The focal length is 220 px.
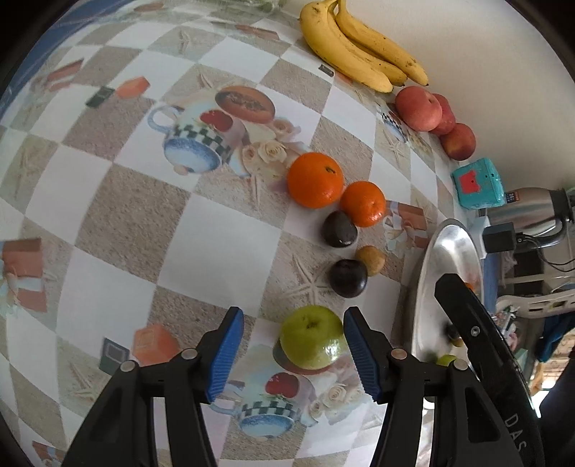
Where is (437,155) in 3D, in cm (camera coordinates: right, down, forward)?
(25.0, -16.7, 28.9)

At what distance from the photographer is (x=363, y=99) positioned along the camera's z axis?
8.44 inches

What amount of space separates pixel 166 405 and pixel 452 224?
0.291m

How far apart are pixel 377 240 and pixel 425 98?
231mm

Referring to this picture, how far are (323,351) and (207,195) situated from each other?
0.118m

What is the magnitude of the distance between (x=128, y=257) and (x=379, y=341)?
0.141m

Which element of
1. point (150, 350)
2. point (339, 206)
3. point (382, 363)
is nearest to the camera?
point (382, 363)

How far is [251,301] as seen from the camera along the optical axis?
0.136 metres

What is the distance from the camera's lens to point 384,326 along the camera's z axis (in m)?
0.184

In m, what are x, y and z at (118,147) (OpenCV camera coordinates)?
(-0.120, -0.074, 0.105)

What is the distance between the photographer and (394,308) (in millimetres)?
192

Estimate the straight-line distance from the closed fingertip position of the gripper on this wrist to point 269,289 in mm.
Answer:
22

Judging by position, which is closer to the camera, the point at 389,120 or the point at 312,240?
the point at 312,240

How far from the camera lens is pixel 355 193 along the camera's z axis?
6.00 inches

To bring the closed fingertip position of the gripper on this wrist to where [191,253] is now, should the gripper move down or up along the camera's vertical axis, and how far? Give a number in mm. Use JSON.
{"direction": "up", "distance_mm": 35}

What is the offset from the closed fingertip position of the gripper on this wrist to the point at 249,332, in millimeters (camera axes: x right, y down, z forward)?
(-26, 16, 3)

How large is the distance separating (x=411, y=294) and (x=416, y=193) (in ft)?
0.405

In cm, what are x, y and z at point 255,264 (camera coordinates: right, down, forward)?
(-2.3, 0.7, 14.1)

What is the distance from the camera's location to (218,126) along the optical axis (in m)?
0.138

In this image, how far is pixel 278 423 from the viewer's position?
130 millimetres

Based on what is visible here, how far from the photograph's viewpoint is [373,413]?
17.0 cm

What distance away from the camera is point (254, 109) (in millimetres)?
152

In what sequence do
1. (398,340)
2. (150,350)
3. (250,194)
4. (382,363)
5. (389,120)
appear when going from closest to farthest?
(382,363) < (150,350) < (250,194) < (398,340) < (389,120)

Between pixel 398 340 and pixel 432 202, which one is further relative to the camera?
pixel 432 202

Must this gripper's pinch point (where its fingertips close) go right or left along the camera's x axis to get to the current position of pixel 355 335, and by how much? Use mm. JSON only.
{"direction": "right", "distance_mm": 31}

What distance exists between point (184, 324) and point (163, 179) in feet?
0.303

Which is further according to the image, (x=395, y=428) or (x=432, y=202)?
(x=432, y=202)
